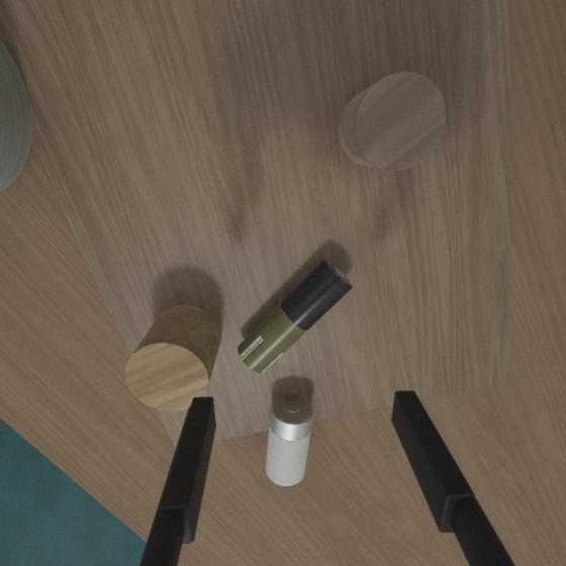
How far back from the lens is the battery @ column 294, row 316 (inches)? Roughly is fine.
7 in.
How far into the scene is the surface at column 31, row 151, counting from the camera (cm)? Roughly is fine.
17 cm.
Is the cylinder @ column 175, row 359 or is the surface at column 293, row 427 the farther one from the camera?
The surface at column 293, row 427.
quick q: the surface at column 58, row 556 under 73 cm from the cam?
Yes.
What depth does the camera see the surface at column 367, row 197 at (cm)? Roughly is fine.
18 cm.
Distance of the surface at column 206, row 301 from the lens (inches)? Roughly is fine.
8 in.
